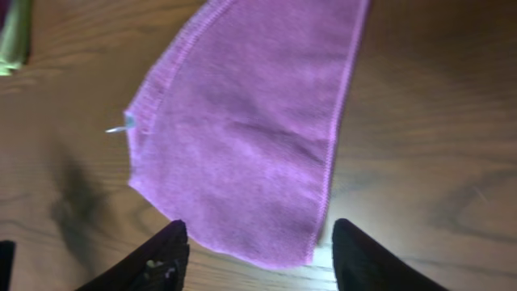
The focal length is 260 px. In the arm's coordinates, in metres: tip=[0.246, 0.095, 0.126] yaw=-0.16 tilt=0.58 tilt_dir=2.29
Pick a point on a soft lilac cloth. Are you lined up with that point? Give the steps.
Soft lilac cloth: pixel (236, 108)
Where the gripper would land: (332, 176)
Gap right in the picture: about -0.092 m
Gap up in the picture: about 0.058 m
Picture right, in the arm's axes = (cos(yaw), sin(yaw)) = (cos(-0.16), sin(-0.16)) = (0.987, -0.159)
Picture up, in the arm's axes = (-sin(yaw), cos(yaw)) = (0.159, 0.987)
Move = gap right * picture right + gap up * picture up = -0.092 * (0.987, -0.159) + 0.058 * (0.159, 0.987) = (-0.082, 0.072) m
Target = tip + move = (0.246, 0.095) + (-0.082, 0.072) = (0.164, 0.167) m
Distance to move = sqrt((-0.082)^2 + 0.072^2) = 0.109 m
Lined up (within 0.02 m)? 0.109 >= 0.02, so no
